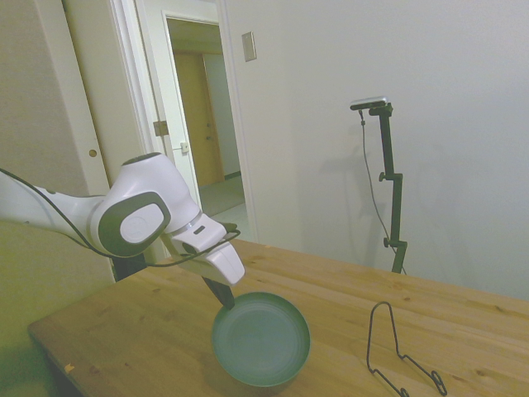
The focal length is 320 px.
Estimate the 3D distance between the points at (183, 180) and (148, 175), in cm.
6.7
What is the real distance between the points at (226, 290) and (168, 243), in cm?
16.1
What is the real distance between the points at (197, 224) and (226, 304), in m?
0.20
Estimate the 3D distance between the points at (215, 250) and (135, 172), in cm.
17.9
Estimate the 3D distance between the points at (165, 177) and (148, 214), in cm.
7.0
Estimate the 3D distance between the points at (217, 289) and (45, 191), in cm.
34.1
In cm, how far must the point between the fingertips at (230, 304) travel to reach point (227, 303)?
1.9
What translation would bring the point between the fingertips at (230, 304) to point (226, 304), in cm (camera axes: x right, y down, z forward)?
-0.5, -0.6, -1.9
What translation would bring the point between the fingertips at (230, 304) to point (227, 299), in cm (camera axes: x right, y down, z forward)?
-0.3, -1.6, -1.9
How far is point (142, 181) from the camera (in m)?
0.50
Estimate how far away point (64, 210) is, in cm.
52.1
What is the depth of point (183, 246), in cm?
54.8
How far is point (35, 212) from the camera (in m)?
0.49
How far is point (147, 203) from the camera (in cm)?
48.7
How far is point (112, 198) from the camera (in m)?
0.48
